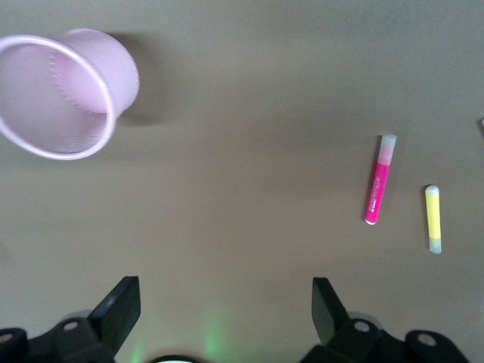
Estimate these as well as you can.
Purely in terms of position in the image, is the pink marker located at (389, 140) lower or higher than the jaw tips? higher
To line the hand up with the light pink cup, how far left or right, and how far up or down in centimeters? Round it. 16 left and 15 up
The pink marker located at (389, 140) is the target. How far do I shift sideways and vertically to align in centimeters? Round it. 18 right and 10 up
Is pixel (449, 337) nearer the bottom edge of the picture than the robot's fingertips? yes
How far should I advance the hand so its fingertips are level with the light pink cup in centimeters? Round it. 14
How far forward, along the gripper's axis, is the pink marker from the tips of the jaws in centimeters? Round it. 18
